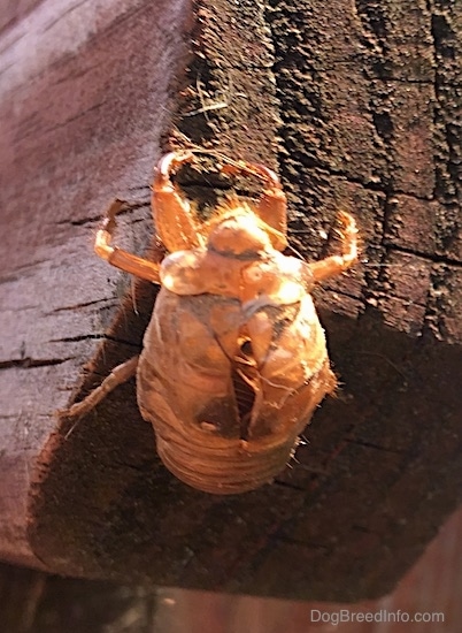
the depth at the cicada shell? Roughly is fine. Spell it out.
One hundred ten millimetres.

